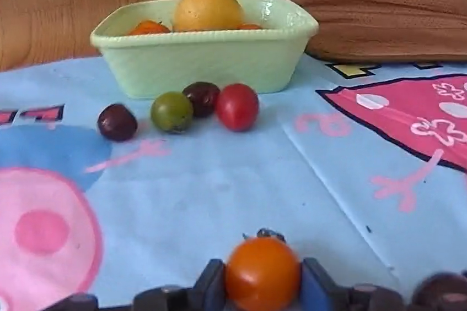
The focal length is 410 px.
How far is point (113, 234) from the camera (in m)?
0.18
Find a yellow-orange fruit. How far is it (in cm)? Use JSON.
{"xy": [207, 11], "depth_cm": 34.1}
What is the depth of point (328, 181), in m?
0.22
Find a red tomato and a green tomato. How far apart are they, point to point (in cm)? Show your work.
Red tomato: pixel (237, 107), depth ≈ 24.4 cm
Green tomato: pixel (171, 111), depth ≈ 24.2 cm
Gap in the image plane ≈ 4.0 cm
Depth gap = 24.4 − 24.2 = 0.2 cm
Distance = √(gap in the image plane² + depth gap²) = √(4.0² + 0.2²) = 4.0 cm
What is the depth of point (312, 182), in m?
0.22
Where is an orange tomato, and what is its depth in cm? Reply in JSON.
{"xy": [262, 276], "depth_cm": 13.9}
